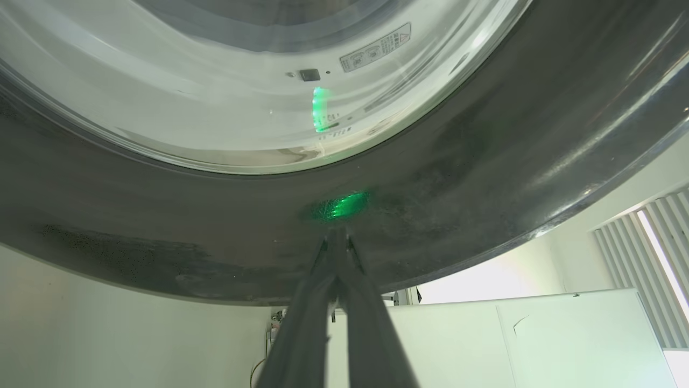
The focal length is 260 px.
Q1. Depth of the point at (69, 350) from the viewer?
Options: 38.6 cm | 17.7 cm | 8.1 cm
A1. 38.6 cm

